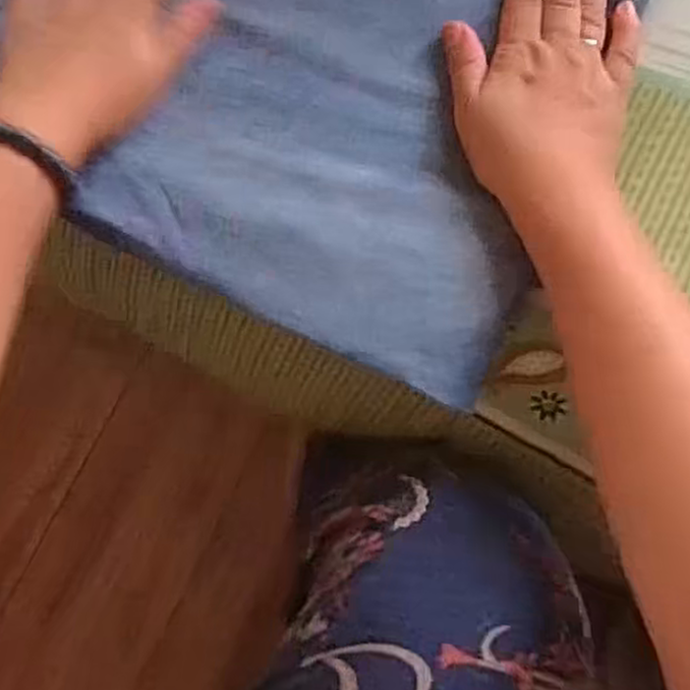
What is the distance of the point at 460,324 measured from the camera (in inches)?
14.95

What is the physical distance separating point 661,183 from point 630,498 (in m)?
0.181

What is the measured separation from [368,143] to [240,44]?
0.302 ft

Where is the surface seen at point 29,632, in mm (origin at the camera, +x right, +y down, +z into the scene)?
(-338, 292, 825)

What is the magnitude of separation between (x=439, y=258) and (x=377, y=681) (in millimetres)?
195

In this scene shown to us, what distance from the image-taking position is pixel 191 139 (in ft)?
1.269

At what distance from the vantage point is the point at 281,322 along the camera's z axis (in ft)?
1.236

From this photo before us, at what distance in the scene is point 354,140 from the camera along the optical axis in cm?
39.3

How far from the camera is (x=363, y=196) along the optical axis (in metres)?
0.389

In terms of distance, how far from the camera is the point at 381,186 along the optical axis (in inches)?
15.37

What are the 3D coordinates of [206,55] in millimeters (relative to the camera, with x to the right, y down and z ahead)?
(-79, -165, 384)

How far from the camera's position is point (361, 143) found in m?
0.393

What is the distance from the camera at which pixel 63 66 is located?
0.355 meters

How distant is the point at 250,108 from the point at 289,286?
105 mm

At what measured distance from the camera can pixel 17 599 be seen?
0.824 metres

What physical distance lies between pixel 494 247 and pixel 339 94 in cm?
12.1

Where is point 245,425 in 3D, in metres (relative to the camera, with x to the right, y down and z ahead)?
(-0.115, 0.079, 0.839)

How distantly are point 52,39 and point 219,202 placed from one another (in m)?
0.123
